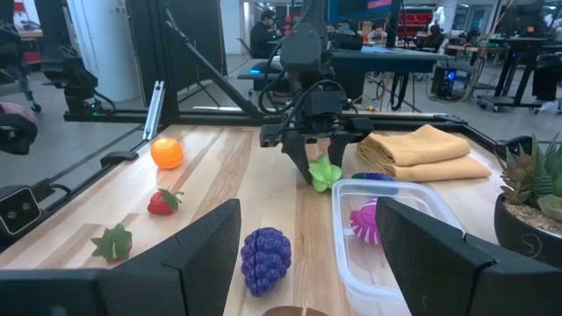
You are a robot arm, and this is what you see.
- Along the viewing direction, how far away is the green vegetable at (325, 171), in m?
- 0.425 m
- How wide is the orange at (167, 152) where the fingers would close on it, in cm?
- 5.0 cm
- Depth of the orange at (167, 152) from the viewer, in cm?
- 48.5 cm
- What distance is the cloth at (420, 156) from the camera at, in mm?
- 487 mm
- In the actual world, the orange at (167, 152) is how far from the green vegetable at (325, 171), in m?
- 0.268 m
